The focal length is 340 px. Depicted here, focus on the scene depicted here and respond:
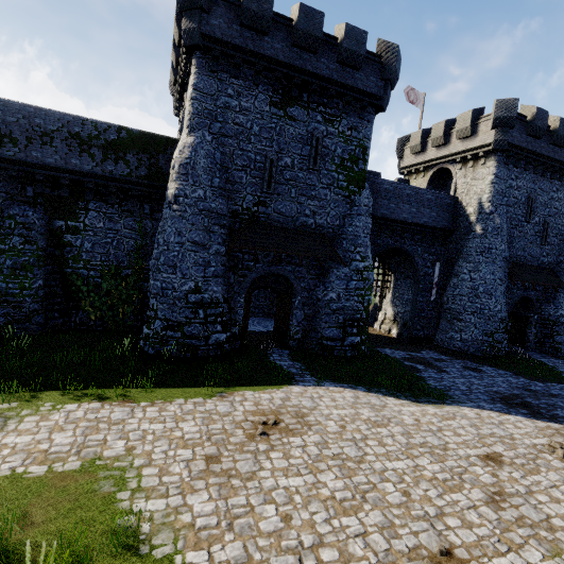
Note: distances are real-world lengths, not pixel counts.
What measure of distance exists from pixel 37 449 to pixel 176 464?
299 cm

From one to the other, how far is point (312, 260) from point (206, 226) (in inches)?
234

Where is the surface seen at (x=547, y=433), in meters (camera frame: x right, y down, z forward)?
(8.76, 4.97, 10.89)

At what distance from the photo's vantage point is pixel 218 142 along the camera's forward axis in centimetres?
1597

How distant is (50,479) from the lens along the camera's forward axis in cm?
699

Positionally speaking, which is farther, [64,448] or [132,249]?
[132,249]

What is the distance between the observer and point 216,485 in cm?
718

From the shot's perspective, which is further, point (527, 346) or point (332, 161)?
point (527, 346)

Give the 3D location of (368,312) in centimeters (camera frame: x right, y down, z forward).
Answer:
(504, 173, 1951)

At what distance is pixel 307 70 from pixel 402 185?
10.4 m

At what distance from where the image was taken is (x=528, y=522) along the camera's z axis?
691 cm

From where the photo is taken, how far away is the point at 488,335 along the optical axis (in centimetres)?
2215

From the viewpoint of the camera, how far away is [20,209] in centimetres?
1597

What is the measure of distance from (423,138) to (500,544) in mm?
28655

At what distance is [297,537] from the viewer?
608 centimetres

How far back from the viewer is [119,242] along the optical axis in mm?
18037

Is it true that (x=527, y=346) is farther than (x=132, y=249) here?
Yes

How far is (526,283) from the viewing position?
24345 millimetres

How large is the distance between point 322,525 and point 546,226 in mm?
27571

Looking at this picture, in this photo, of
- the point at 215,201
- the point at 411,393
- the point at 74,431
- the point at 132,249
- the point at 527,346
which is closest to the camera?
the point at 74,431

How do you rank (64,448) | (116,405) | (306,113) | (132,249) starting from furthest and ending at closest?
(132,249)
(306,113)
(116,405)
(64,448)

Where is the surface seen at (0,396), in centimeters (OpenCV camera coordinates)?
(-770, 312, 1003)

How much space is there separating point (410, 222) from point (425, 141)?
9421 mm
